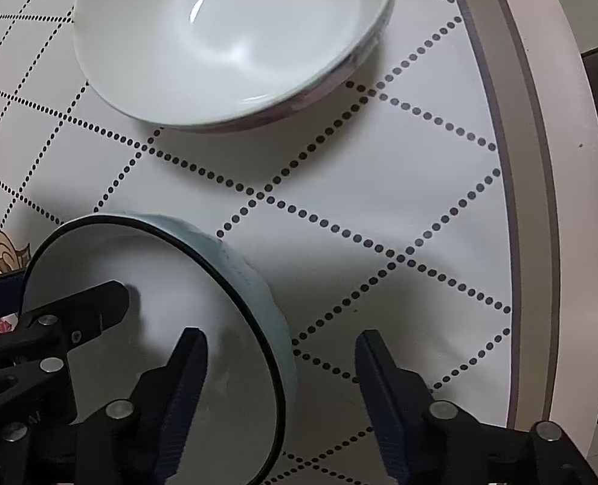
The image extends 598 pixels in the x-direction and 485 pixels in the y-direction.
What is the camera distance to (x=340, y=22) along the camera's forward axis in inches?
5.47

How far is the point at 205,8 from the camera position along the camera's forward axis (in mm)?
149

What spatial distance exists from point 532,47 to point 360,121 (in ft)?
0.290

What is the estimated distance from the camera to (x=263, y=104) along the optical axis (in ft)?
0.304

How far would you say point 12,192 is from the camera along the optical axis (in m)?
0.186

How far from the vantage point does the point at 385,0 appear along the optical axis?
82mm

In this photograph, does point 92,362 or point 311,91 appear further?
point 92,362

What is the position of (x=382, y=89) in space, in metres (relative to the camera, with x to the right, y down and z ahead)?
(0.035, -0.062, 0.140)

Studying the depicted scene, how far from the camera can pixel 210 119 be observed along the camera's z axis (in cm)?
9.6

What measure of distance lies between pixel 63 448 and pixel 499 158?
0.171m

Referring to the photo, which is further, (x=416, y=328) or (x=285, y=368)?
(x=416, y=328)

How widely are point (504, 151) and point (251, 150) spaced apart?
10.7 cm

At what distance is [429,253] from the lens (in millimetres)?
145

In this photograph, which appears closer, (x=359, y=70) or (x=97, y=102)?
(x=359, y=70)

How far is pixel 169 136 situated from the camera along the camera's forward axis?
160mm

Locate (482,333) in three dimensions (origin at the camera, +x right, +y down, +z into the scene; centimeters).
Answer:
(8.0, 3.9, 14.4)

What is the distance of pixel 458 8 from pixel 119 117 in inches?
6.65
